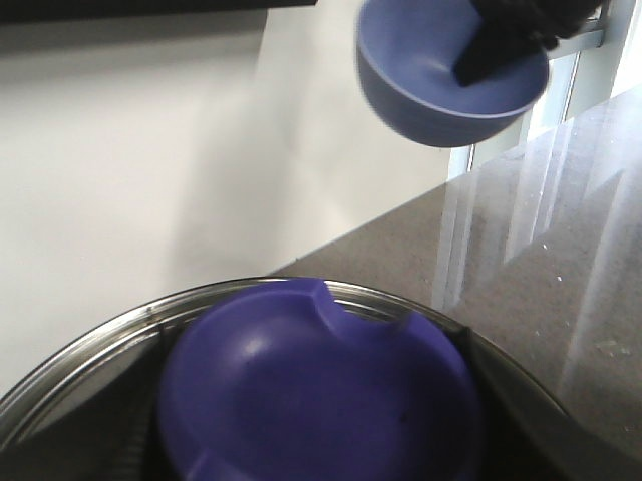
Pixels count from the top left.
From the lens, the big purple-blue knob at (312,390) is about 0.09 m away.
From the lens, the steel-rimmed lid at (90,346) is about 0.16 m away.
From the lens, the surface at (317,19) is about 0.51 m away.
From the lens, the surface at (504,426) is about 0.08 m away.
From the lens, the surface at (337,234) is about 0.67 m away.
From the lens, the surface at (335,112) is about 0.58 m away.
